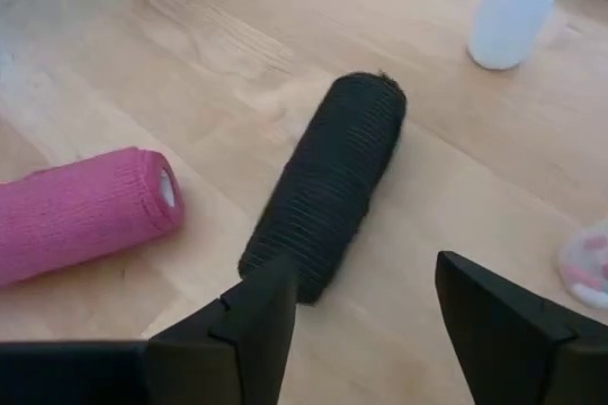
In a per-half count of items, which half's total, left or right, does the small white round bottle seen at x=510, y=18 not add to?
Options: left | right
left
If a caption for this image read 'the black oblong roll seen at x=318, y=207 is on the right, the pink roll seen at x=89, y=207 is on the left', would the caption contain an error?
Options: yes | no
no
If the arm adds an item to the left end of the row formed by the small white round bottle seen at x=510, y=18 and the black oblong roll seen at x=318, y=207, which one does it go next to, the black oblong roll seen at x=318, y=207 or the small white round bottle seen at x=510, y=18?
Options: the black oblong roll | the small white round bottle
the black oblong roll
